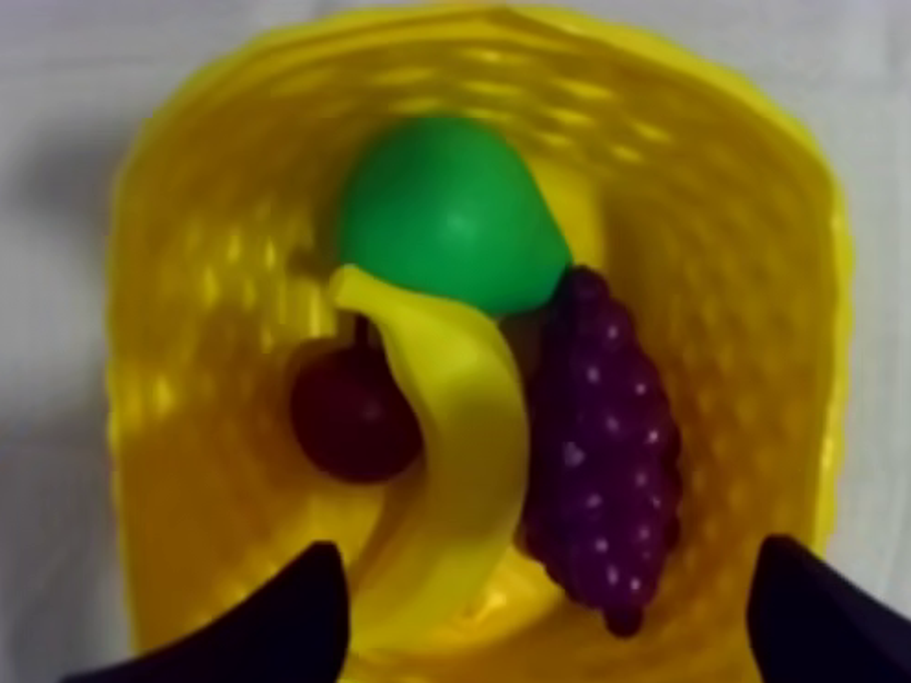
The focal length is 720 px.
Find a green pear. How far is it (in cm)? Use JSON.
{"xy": [440, 212], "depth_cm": 21.1}
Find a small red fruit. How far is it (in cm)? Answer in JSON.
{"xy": [350, 413], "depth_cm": 23.4}
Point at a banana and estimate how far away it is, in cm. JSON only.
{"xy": [451, 444], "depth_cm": 22.8}
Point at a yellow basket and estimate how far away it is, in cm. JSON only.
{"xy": [196, 277], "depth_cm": 19.7}
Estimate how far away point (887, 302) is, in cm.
29.0
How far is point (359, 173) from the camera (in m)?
0.217
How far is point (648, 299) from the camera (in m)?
0.255
